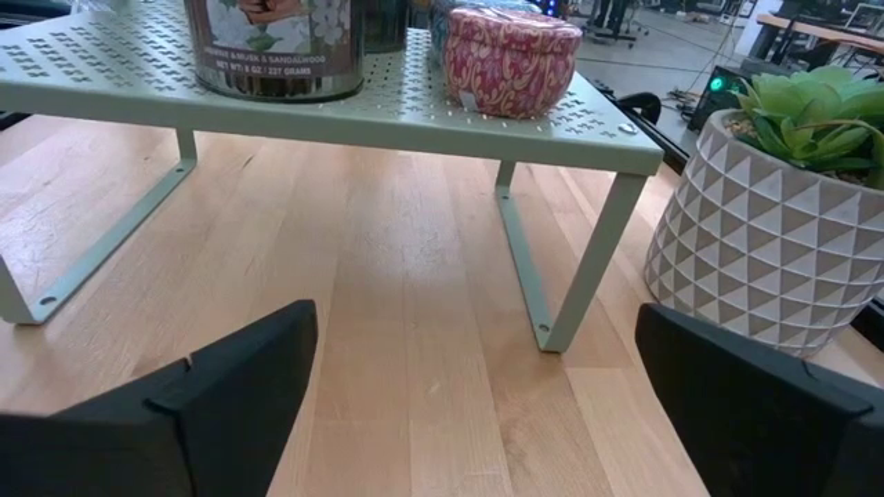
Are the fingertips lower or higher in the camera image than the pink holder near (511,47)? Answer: lower
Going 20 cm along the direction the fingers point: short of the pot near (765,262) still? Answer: no
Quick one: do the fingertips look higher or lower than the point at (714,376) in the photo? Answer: higher
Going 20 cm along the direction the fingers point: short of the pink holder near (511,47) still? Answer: no
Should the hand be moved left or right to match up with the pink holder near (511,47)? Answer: right
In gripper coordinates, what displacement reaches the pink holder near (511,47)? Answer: 1.8 cm right, 6.9 cm up and 10.6 cm forward
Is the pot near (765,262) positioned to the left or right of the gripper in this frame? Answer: right
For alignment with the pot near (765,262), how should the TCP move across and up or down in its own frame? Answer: 17.6 cm right and 4.1 cm down
